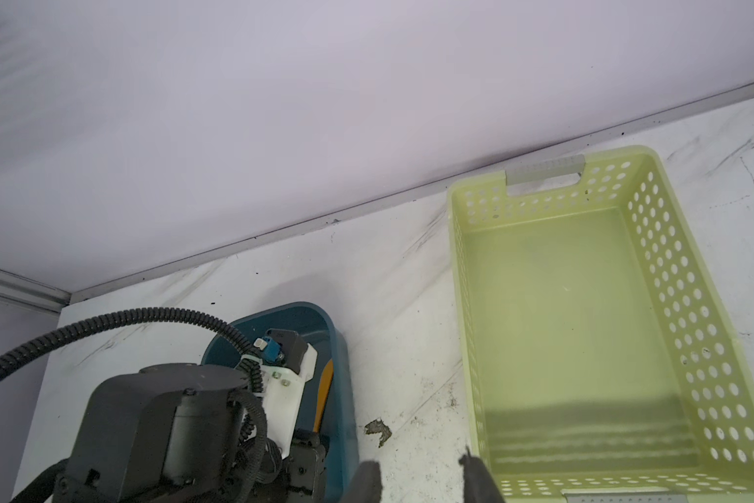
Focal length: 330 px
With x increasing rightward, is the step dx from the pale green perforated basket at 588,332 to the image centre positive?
no
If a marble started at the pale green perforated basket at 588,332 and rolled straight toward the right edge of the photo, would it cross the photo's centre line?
no
